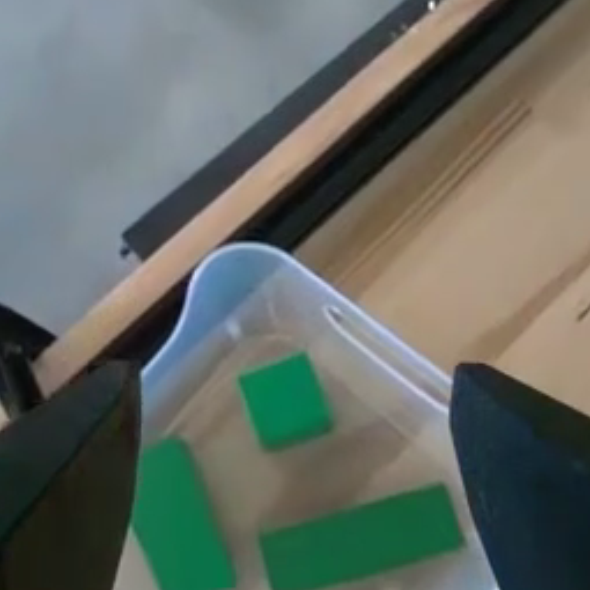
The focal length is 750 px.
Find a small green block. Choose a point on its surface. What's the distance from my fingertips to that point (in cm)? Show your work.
Where the fingertips would meet: at (310, 402), depth ≈ 11.0 cm
Small green block: at (290, 415), depth ≈ 29.3 cm
Forward = object depth - fingertip depth = 29.3 - 11.0 = 18.3 cm
Right of the fingertips ≈ 0.9 cm
Down from the fingertips ≈ 3.7 cm
Straight-line distance = √(forward² + right² + down²) = √(18.3² + 0.9² + 3.7²) = 18.7 cm
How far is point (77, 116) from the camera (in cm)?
144.8
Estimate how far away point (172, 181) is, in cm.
136.8
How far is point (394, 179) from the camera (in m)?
0.352
